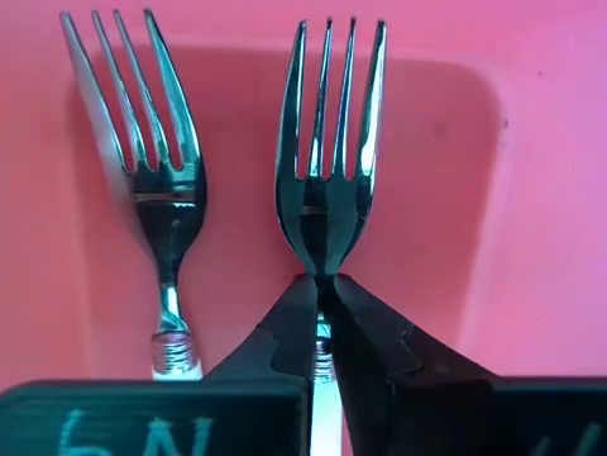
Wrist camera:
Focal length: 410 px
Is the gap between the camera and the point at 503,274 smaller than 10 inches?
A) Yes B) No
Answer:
A
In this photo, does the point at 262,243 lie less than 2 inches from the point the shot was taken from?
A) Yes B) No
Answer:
B
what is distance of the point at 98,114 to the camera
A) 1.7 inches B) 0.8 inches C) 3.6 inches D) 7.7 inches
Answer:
C
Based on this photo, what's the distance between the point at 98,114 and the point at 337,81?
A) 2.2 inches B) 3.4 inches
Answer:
A
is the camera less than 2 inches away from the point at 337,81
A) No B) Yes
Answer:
A
